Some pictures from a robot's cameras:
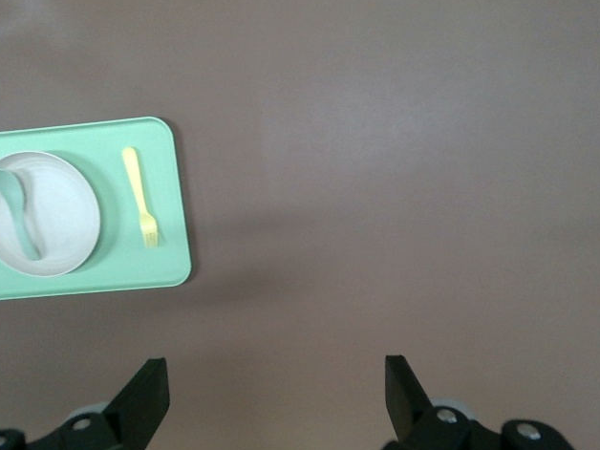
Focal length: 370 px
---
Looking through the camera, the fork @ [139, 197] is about 57.6 centimeters away.
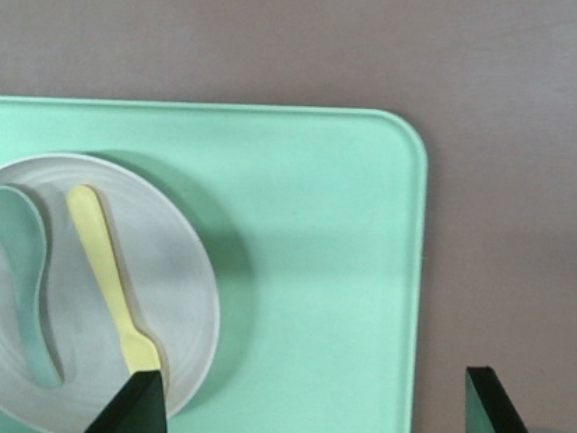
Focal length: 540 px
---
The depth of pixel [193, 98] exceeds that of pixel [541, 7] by 5.7 centimeters.
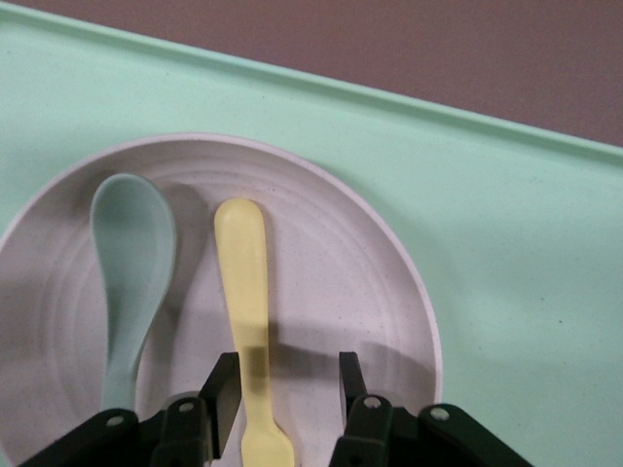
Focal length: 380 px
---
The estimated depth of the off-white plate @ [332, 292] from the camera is 17.3 centimeters.
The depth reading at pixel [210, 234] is 17.3 centimeters.
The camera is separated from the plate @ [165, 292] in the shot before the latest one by 38.2 centimeters.
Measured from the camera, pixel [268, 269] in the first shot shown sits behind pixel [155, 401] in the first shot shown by 45.5 centimeters.
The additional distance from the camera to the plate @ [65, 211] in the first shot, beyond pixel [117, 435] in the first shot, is 47.7 centimeters.
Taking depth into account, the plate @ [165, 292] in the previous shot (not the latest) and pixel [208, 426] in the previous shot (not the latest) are 10.3 centimeters apart.
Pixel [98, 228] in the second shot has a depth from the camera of 37.4 centimeters.
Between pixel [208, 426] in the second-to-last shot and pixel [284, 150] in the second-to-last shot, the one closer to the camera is pixel [284, 150] in the second-to-last shot.
